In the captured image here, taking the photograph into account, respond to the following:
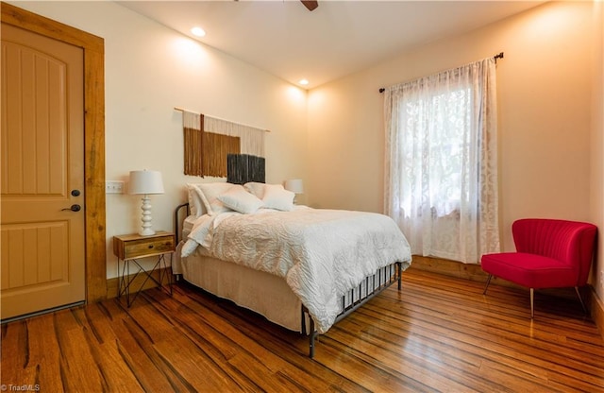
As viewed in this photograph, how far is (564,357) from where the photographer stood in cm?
166

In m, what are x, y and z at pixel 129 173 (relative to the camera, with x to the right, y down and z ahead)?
(-1.74, -0.23, 2.62)

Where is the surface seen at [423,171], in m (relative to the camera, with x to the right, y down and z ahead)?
(1.59, -0.33, 3.39)

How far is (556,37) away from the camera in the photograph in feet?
8.52

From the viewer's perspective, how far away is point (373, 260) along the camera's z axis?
7.25ft

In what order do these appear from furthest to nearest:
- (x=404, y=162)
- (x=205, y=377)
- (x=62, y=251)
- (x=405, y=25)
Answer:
1. (x=404, y=162)
2. (x=405, y=25)
3. (x=62, y=251)
4. (x=205, y=377)

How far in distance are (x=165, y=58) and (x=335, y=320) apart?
3290 millimetres

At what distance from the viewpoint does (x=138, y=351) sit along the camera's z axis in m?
1.71

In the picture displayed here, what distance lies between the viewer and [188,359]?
1.64 m

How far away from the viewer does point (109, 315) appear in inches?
87.5

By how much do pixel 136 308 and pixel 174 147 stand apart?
1.75 meters

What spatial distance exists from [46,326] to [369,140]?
413 cm

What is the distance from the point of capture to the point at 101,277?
252 centimetres

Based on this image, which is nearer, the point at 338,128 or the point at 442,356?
the point at 442,356

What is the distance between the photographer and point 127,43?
2719 mm

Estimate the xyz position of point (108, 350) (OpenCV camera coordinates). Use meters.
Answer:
(-1.28, 1.02, 1.71)

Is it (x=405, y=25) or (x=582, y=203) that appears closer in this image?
(x=582, y=203)

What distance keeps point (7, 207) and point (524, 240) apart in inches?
185

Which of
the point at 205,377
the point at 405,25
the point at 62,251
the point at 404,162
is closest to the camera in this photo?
the point at 205,377

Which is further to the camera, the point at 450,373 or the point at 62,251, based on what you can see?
the point at 62,251

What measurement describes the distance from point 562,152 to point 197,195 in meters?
3.79

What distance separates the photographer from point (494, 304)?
244 centimetres

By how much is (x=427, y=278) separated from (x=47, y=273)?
12.8 feet
